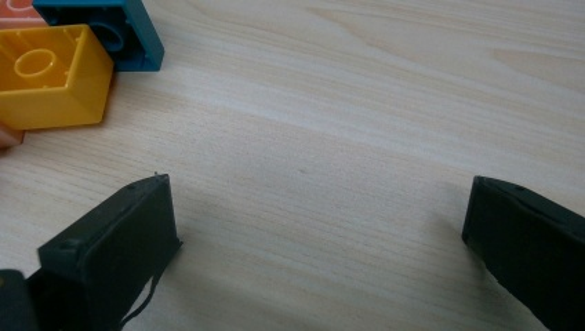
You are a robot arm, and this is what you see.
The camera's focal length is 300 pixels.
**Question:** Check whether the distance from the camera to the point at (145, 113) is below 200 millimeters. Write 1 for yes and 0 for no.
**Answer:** 1

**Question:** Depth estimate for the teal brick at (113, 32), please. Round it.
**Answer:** Approx. 12 centimeters

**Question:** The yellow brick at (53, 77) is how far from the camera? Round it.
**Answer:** Approx. 10 centimeters

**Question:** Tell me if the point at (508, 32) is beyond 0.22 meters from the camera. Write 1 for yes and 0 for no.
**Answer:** 0

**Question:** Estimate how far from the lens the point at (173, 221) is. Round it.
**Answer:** Approx. 8 centimeters

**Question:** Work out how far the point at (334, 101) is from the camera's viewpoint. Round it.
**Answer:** Approx. 12 centimeters

